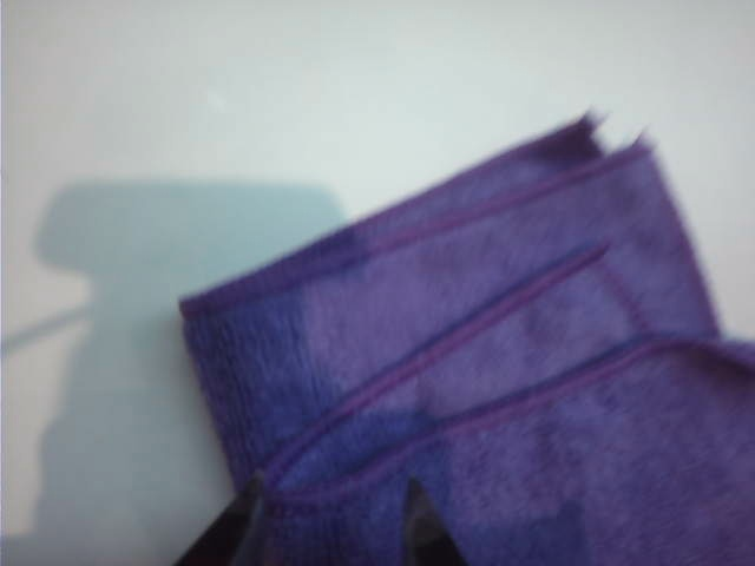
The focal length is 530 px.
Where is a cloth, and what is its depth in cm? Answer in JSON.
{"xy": [496, 354], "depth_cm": 15.6}
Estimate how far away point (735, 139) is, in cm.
17.7
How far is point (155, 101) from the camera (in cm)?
14.7
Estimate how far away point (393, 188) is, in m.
0.156
